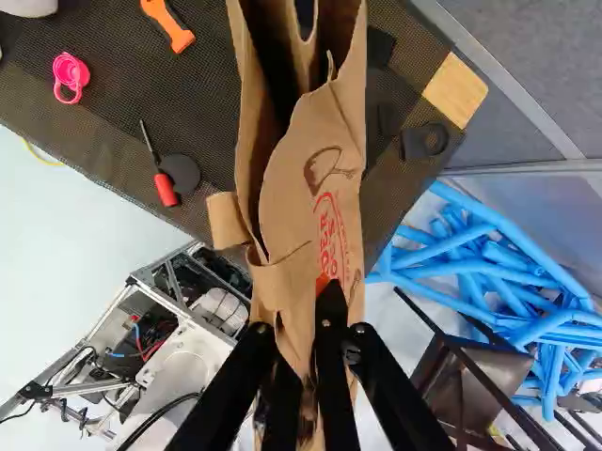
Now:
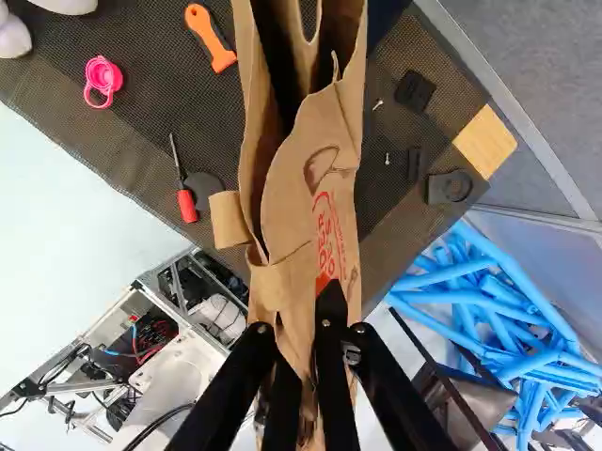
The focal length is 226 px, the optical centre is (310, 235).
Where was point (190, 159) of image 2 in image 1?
[163, 143]
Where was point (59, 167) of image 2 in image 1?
[51, 186]
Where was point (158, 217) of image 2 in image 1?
[137, 204]
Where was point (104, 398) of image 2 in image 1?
[115, 401]
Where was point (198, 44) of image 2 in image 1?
[156, 29]
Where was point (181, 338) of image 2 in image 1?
[181, 330]
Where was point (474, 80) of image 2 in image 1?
[434, 29]
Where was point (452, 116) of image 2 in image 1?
[418, 68]
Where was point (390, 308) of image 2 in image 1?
[395, 288]
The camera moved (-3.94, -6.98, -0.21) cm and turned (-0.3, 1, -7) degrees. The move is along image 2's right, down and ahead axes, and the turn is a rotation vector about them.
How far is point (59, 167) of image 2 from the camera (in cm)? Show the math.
Same point in image 1: (51, 186)
Lens distortion: too large to triangulate
Depth by eye ≈ 96.8 cm
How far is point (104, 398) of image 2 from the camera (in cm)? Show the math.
Same point in image 1: (115, 401)
Lens distortion: too large to triangulate
Depth by eye ≈ 66.4 cm
